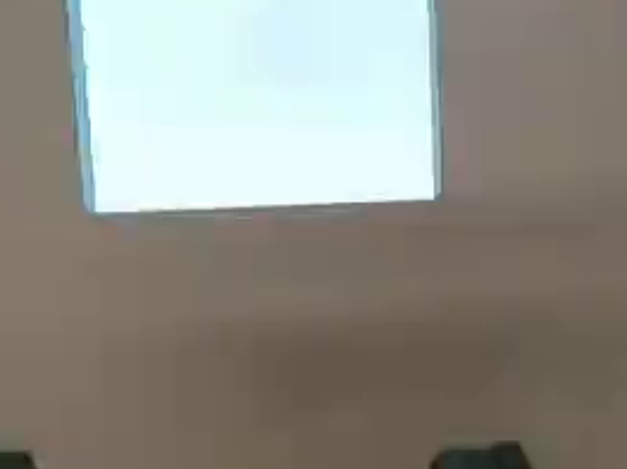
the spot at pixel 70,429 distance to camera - 612 millimeters
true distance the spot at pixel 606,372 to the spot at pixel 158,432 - 289 millimeters
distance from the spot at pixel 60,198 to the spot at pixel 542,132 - 302 millimeters
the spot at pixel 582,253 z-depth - 573 millimeters
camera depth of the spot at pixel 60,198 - 580 millimeters
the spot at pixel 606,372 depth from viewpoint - 588 millimeters
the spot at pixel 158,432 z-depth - 610 millimeters
